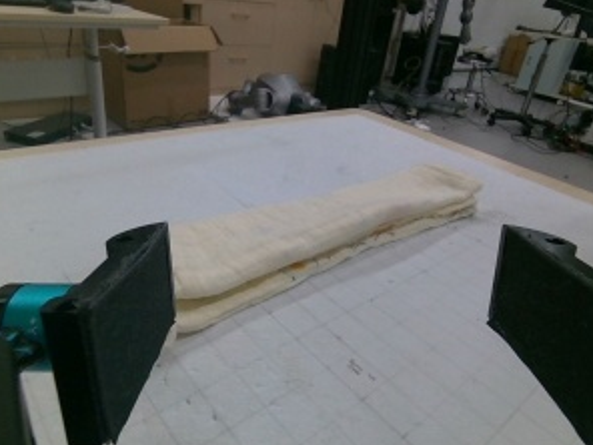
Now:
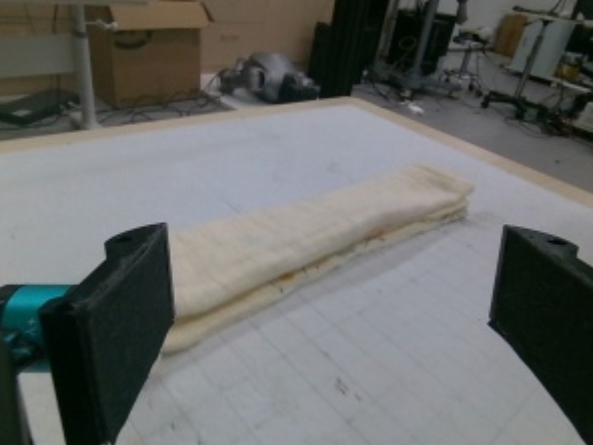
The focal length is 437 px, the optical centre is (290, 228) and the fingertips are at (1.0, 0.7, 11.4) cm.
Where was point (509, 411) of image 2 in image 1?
[525, 392]
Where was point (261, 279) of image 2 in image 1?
[273, 266]
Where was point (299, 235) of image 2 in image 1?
[310, 226]
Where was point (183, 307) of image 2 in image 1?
[198, 290]
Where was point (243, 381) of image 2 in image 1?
[257, 361]
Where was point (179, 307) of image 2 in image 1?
[194, 290]
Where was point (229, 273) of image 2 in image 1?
[242, 259]
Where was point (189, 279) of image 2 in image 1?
[203, 264]
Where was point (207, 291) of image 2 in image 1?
[221, 275]
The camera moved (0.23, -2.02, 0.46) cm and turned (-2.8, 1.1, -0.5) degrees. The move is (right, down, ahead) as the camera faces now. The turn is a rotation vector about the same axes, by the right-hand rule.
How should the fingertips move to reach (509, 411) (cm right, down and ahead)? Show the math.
Match in image 1: (525, 392)
Lens distortion: small
Without the rotation = (525, 392) rotated by (2.8, -1.1, 0.5) degrees = (509, 369)
Parallax in y = 369 - 411 = -42 px
Pixels from centre = 369 - 228 = 141 px
Depth = (focal length · move down - pixels from centre · move ahead) / parallax = (437 · (-2.02) - 141 · 0.46) / (-42) = (-882.74 - 64.86) / (-42) = -947.6 / (-42) = 22.6 cm
Right of the camera ≈ 11.5 cm
Down from the camera ≈ 9.6 cm
From the fingertips = (right, down, depth) - fingertips = (11.5, 9.6, 22.6) - (1.0, 0.7, 11.4) = (10.5, 8.9, 11.2) cm
Is that point where the fingertips would close? no
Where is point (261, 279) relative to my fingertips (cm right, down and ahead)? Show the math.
Match in image 1: (273, 266)
Lens distortion: small
Without the rotation = (273, 266) rotated by (2.8, -1.1, 0.5) degrees = (264, 244)
Parallax in y = 244 - 279 = -35 px
Pixels from centre = 244 - 228 = 16 px
Depth = (focal length · move down - pixels from centre · move ahead) / parallax = (437 · (-2.02) - 16 · 0.46) / (-35) = (-882.74 - 7.36) / (-35) = -890.1 / (-35) = 25.4 cm
Right of the camera = (x - centre x) · depth / focal length = (261 - 290) · 25.4 / 437 = -1.7 cm
Down from the camera = (y - centre y) · depth / focal length = (279 - 228) · 25.4 / 437 = 3.0 cm
From the fingertips = (right, down, depth) - fingertips = (-1.7, 3.0, 25.4) - (1.0, 0.7, 11.4) = (-2.7, 2.3, 14.0) cm
Is that point where the fingertips would close? no
